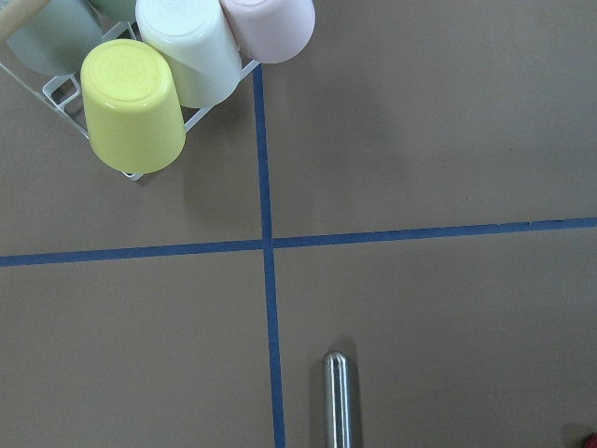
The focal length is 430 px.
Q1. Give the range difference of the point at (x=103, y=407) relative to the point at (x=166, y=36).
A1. Roughly 0.109 metres

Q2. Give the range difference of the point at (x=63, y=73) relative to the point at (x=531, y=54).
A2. Roughly -0.097 metres

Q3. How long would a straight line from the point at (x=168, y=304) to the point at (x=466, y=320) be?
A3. Roughly 0.290 metres

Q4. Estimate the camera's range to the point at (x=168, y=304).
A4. Roughly 0.417 metres

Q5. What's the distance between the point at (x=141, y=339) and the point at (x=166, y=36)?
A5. Roughly 0.270 metres

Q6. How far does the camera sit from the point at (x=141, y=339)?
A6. Roughly 0.411 metres

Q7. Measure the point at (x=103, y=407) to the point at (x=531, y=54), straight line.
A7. Roughly 0.562 metres

